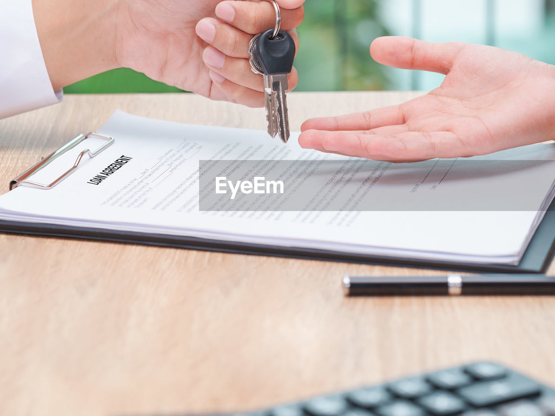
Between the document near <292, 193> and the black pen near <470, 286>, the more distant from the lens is the document.
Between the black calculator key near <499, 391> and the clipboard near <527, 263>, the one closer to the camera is the black calculator key.
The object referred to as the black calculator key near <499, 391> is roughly 3.1 cm long.
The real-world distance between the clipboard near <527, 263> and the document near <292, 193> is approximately 13.7 cm.
